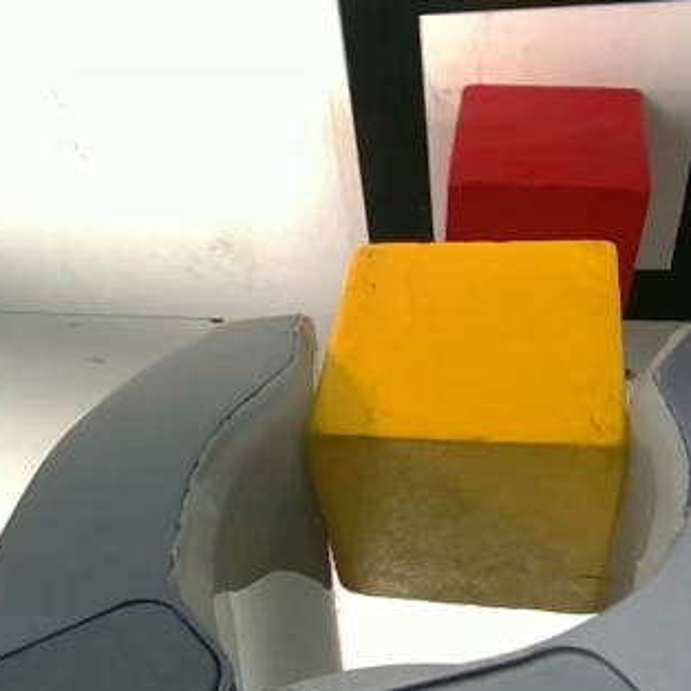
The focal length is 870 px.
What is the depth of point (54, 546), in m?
0.083
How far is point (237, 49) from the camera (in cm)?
20.4
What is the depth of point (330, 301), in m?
0.257
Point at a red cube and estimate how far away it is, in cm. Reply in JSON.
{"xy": [550, 162], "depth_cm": 17.5}
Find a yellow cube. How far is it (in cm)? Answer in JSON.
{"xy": [466, 438], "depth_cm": 10.0}
